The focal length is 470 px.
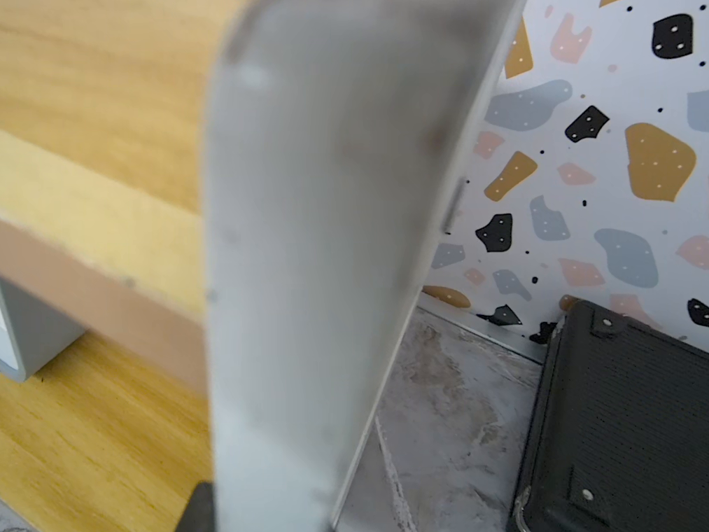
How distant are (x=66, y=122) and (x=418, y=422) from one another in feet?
1.31

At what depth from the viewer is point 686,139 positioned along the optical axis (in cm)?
39.1

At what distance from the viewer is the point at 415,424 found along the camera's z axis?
0.42 metres

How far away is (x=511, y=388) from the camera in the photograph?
46.7 centimetres

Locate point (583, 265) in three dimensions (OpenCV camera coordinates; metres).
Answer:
(0.196, -0.003, 0.475)

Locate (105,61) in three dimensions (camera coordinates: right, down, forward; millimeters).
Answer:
(-42, -32, 71)

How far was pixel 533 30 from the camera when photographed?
0.38m

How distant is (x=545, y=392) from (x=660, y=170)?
7.12 inches

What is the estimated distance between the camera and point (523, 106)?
0.41m

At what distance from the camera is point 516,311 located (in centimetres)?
52.9

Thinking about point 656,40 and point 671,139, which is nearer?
point 656,40

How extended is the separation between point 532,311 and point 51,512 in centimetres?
45.6

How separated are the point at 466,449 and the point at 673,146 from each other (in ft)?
0.86

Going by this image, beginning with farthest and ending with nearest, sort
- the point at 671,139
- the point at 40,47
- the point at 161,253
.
the point at 671,139 → the point at 40,47 → the point at 161,253

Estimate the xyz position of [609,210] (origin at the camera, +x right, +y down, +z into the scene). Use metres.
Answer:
(0.202, -0.045, 0.439)

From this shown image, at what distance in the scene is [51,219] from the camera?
0.149 ft

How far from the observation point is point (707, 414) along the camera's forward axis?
1.355 ft

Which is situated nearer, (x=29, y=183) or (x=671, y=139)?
(x=29, y=183)

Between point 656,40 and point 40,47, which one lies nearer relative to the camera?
point 40,47

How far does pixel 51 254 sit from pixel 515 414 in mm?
452

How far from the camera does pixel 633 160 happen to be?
1.348ft

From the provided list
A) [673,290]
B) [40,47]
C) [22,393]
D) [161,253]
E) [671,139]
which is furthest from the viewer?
[673,290]

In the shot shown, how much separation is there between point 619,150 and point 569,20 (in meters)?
0.10
